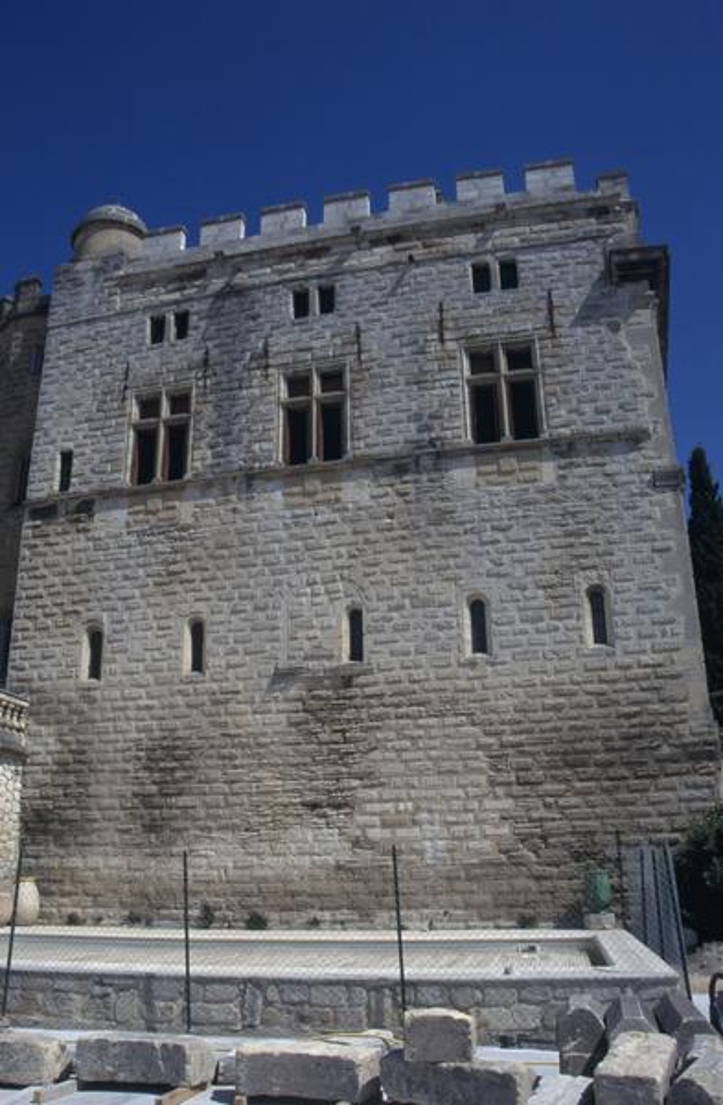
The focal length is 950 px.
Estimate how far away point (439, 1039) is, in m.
5.230
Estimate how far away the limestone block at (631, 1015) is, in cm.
571.1
